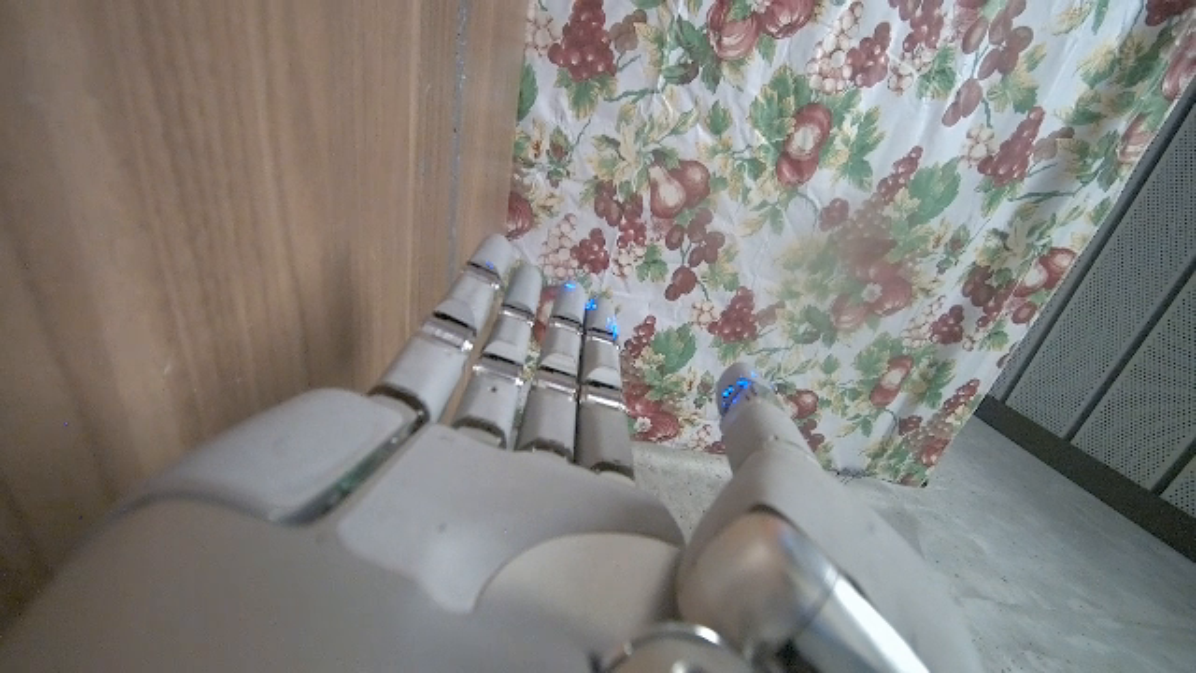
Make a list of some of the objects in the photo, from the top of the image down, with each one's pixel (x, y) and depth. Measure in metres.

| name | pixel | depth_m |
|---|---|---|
| fruit print curtain | [866, 206] | 0.599 |
| brown wooden panel | [213, 214] | 0.120 |

